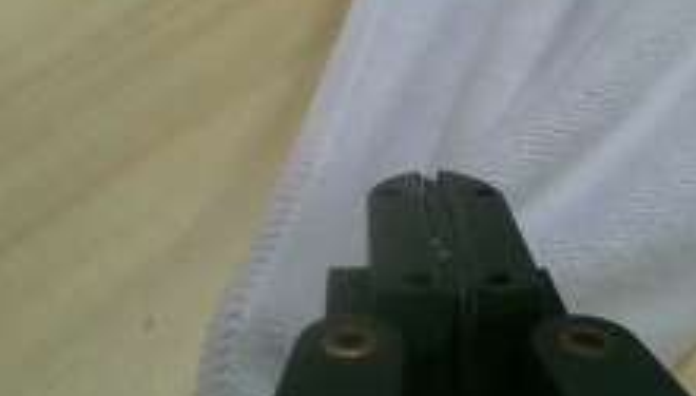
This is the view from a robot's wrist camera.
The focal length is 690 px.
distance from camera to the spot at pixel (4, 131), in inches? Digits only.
6.1
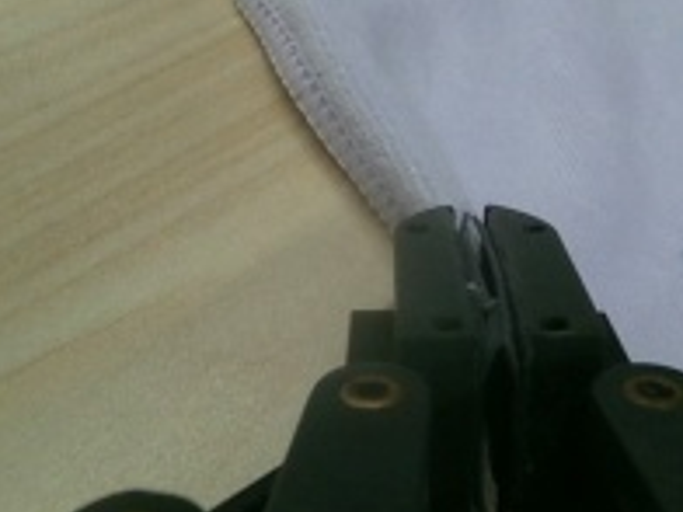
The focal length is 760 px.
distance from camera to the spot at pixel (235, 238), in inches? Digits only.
4.8
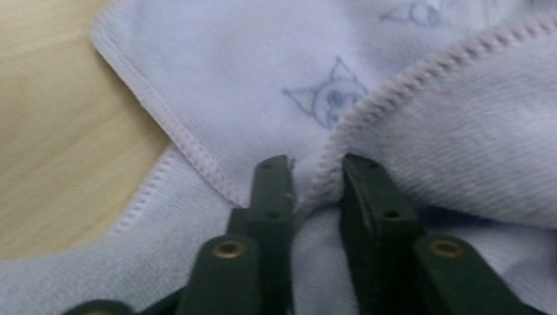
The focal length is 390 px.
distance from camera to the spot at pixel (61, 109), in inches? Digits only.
5.8
